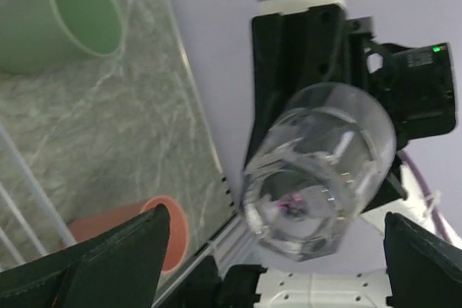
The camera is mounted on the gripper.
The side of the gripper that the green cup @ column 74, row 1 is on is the left.
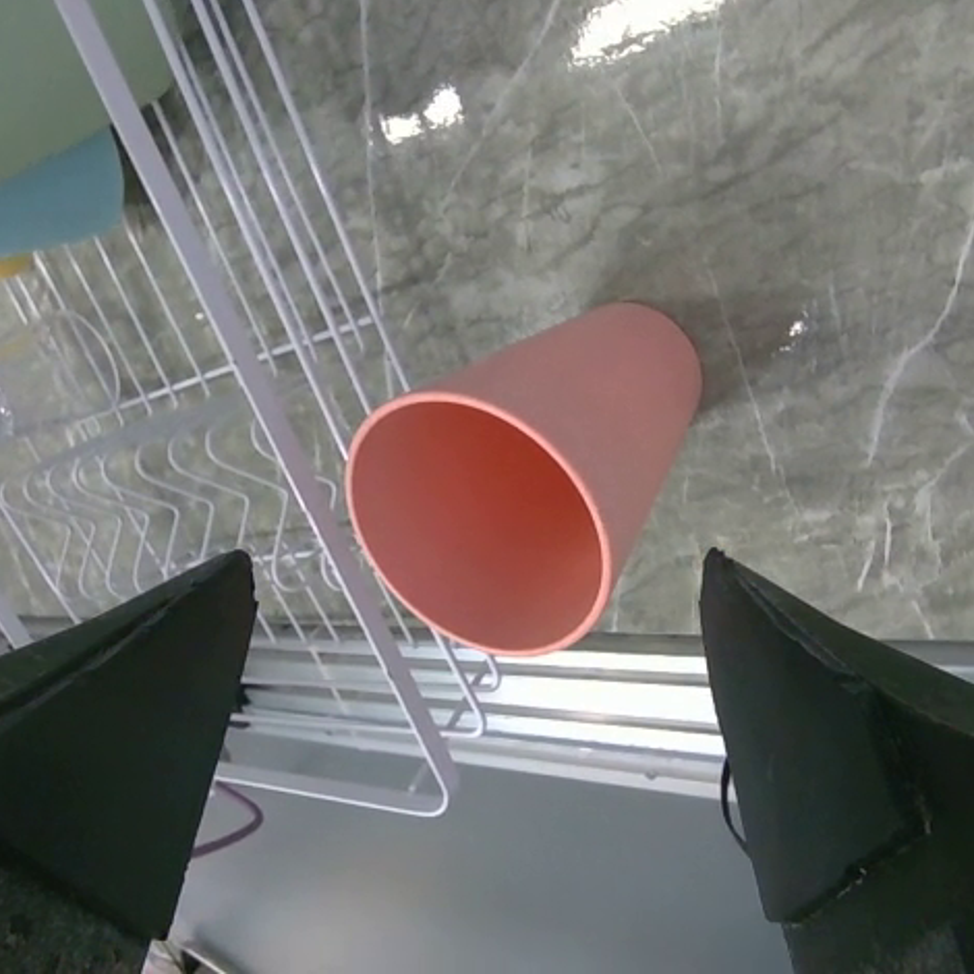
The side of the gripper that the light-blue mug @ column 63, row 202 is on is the left.
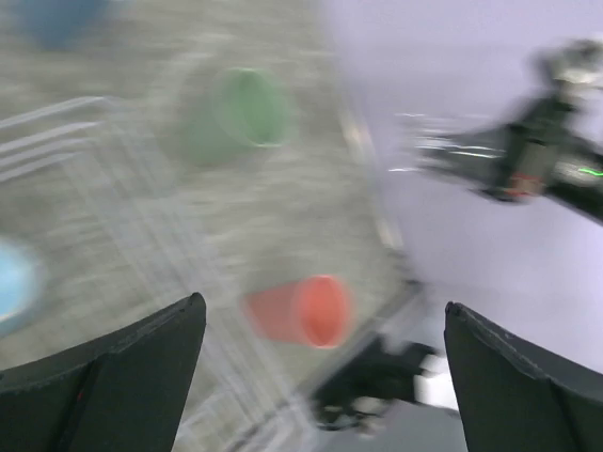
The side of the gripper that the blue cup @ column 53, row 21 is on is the left.
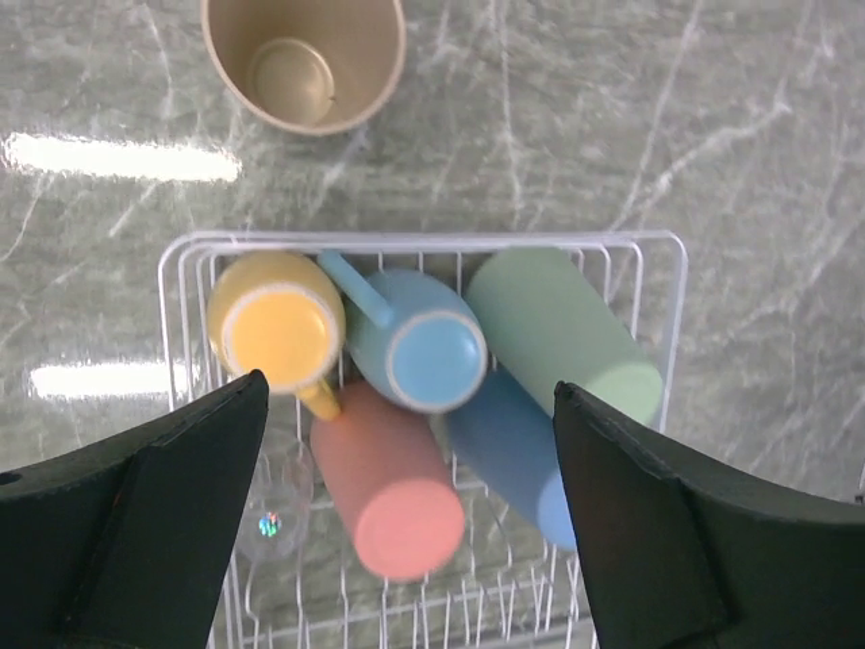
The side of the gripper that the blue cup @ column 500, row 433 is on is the right.
